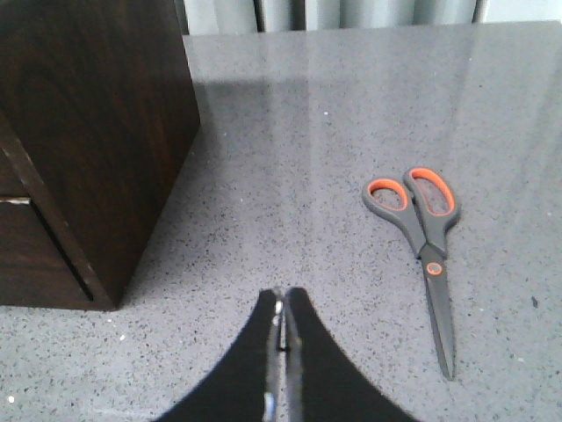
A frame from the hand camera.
<question>Report the depth value at the spot at 110,347. Answer in mm.</question>
<answer>298 mm</answer>
<question>What's the depth to the spot at 325,286 (mm)?</question>
<answer>325 mm</answer>
<question>Going by depth from the camera, is the spot at 487,362 the nearer one relative to the spot at 286,354? Reply YES or NO.</question>
<answer>NO</answer>
